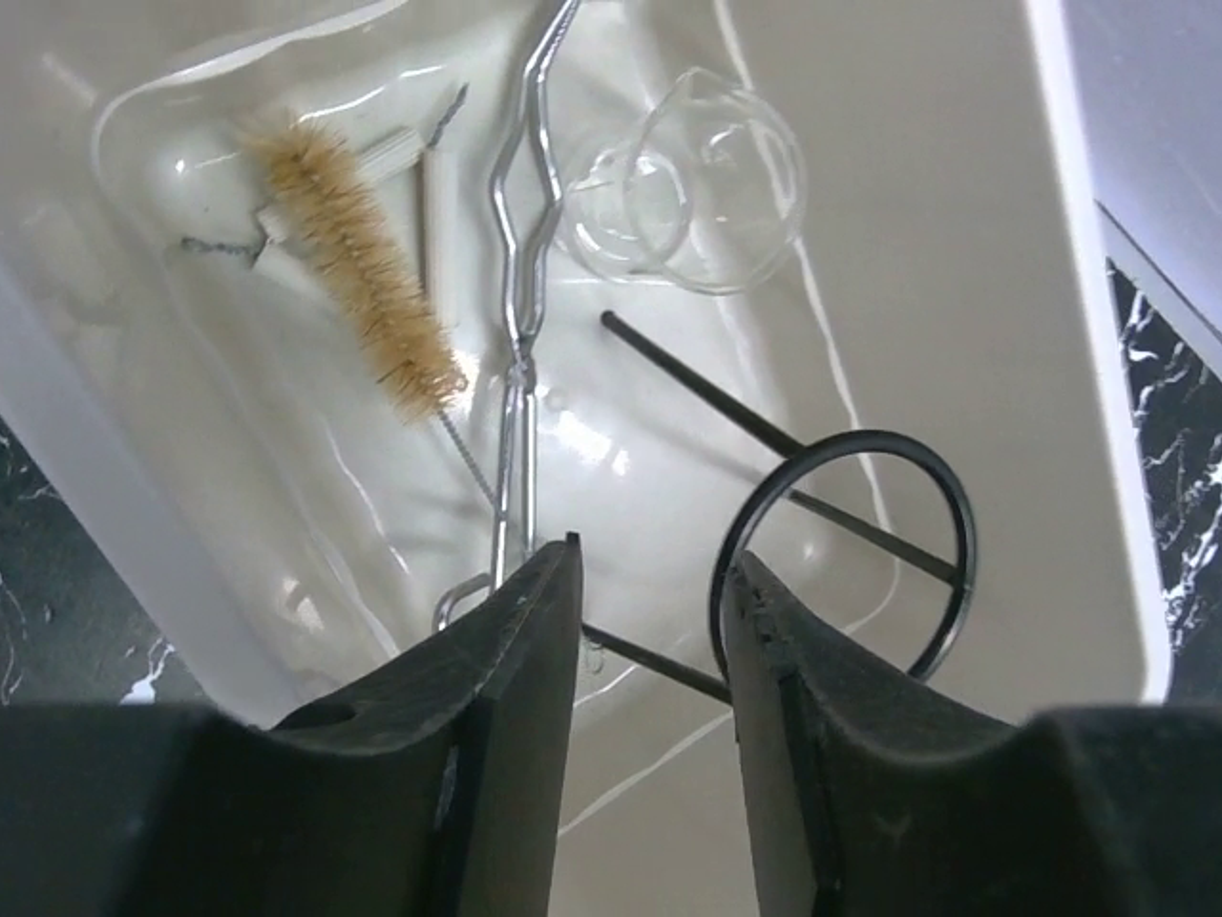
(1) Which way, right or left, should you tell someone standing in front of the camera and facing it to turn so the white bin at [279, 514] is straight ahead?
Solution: right
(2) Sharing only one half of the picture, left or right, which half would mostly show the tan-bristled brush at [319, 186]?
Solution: left
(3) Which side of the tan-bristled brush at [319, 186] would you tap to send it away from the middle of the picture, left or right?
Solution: right
